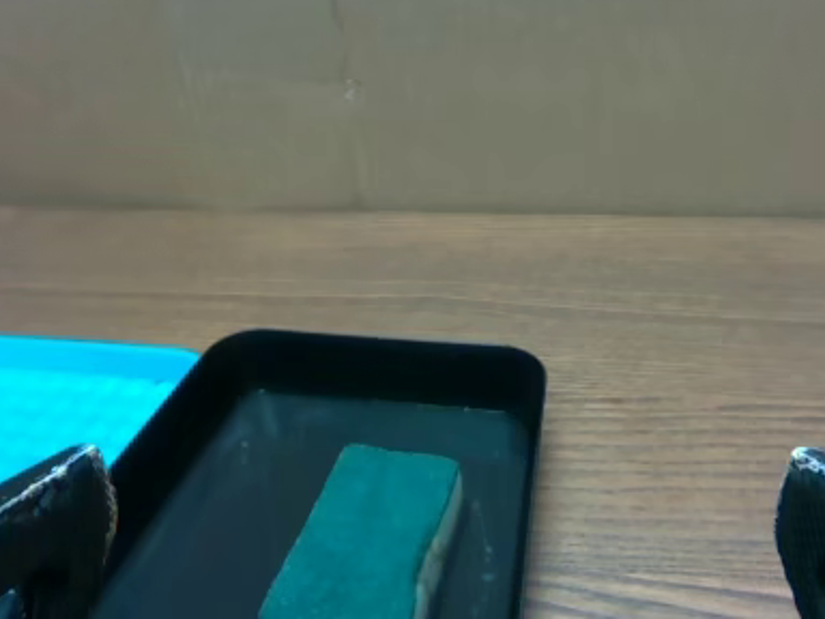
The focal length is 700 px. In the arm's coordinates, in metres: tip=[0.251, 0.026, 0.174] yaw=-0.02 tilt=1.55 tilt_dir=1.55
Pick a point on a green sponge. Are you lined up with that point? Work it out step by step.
Green sponge: pixel (364, 564)
Where the gripper would land if lowered vertically: below the image
Error right in the image ≈ -0.038 m
Error up in the image ≈ 0.114 m
Image right, in the arm's axes = (cos(yaw), sin(yaw)) = (cos(-0.02), sin(-0.02)) = (1.000, -0.020)
Image up, in the arm's axes = (-sin(yaw), cos(yaw)) = (0.020, 1.000)
Move = error right · image right + error up · image up = -0.038 · (1.000, -0.020) + 0.114 · (0.020, 1.000) = (-0.036, 0.115) m
Target = tip + move = (0.251, 0.026) + (-0.036, 0.115) = (0.215, 0.141) m
Distance to move = √((-0.036)² + 0.115²) = 0.121 m
Lined up (within 0.02 m)? 0.121 ≥ 0.02, so no
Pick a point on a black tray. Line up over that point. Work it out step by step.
Black tray: pixel (286, 394)
Where the gripper would land if lowered vertically: below the image
Error right in the image ≈ -0.101 m
Error up in the image ≈ 0.256 m
Image right, in the arm's axes = (cos(yaw), sin(yaw)) = (cos(-0.02), sin(-0.02)) = (1.000, -0.020)
Image up, in the arm's axes = (-sin(yaw), cos(yaw)) = (0.020, 1.000)
Move = error right · image right + error up · image up = -0.101 · (1.000, -0.020) + 0.256 · (0.020, 1.000) = (-0.096, 0.258) m
Target = tip + move = (0.251, 0.026) + (-0.096, 0.258) = (0.155, 0.284) m
Distance to move = √((-0.096)² + 0.258²) = 0.275 m
Lined up before the move (within 0.02 m)? 0.275 ≥ 0.02, so no
